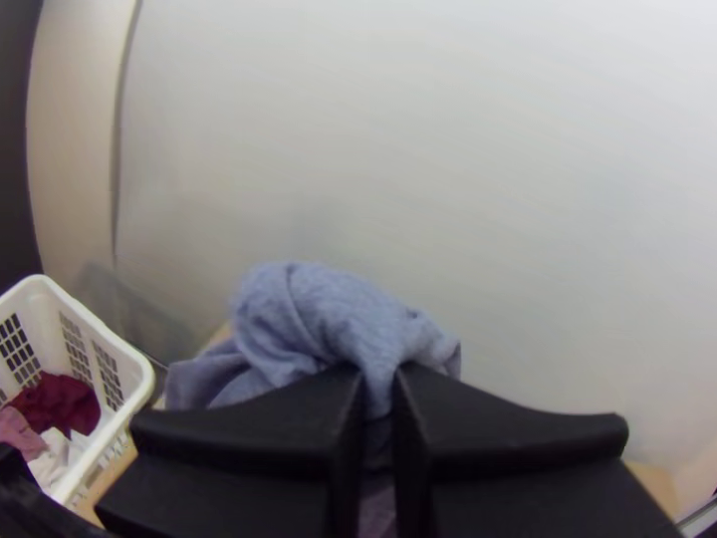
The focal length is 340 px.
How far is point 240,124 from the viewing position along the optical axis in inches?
19.07

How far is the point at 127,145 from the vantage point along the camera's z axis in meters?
0.554

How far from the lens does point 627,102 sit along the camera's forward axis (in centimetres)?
33.0

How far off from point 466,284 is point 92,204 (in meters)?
0.857

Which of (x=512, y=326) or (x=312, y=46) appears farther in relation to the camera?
(x=512, y=326)

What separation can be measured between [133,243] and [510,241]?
0.756 m

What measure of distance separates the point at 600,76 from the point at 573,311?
1.248 feet

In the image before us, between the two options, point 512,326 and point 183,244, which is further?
point 183,244

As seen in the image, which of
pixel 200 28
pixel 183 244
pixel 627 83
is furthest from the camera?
pixel 183 244

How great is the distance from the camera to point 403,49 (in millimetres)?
386

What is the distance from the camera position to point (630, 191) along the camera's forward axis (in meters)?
0.387

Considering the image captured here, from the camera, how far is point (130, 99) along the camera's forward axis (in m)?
0.507

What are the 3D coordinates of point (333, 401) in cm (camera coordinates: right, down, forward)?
(-0.5, 2.5, 6.3)

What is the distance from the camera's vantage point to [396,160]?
0.462 meters

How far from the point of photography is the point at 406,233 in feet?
1.666

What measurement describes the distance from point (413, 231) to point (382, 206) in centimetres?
5.9

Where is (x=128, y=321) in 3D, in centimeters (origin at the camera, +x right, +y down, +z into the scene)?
(-63.6, 14.0, 78.9)

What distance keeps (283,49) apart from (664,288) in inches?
29.14

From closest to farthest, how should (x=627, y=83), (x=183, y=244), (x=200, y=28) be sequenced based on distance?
(x=627, y=83), (x=200, y=28), (x=183, y=244)

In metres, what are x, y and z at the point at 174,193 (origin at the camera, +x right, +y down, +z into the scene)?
(-0.347, -0.142, 0.571)

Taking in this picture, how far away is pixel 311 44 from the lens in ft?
1.332

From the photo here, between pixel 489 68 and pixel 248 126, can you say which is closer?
pixel 489 68

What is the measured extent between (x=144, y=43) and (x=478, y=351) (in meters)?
0.850
